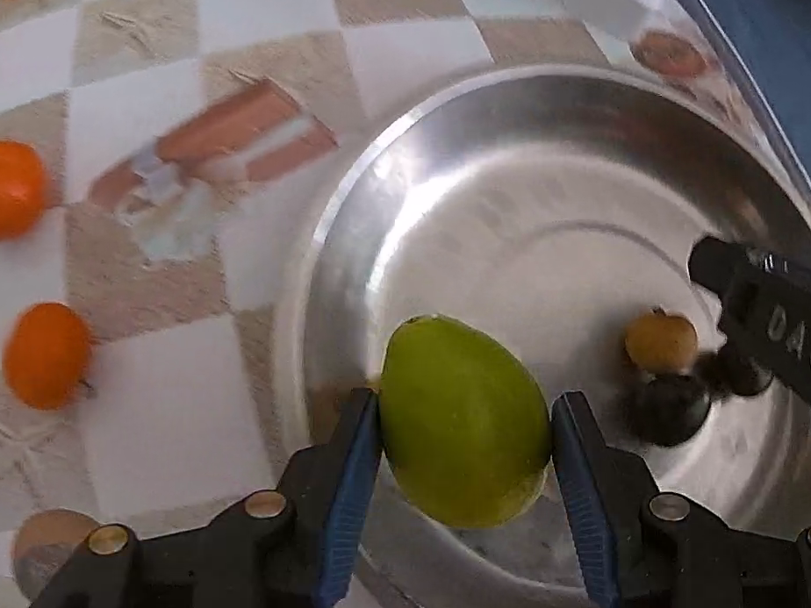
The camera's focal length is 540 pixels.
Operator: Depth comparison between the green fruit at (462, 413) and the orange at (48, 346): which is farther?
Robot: The orange.
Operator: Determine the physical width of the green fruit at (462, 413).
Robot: 36 mm.
